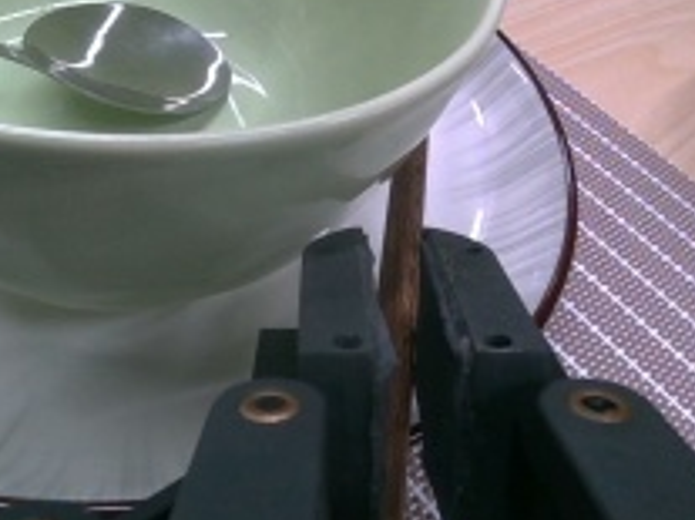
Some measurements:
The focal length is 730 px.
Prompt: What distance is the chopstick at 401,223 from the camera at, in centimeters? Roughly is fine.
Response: 11

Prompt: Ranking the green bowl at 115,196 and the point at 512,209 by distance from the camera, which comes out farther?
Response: point at 512,209

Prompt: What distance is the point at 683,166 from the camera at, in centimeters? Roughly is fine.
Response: 23

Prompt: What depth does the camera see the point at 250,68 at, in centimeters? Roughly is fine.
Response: 17

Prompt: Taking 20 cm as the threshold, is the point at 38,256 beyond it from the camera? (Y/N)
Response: N.

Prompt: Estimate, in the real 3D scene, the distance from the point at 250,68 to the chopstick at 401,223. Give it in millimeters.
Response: 79

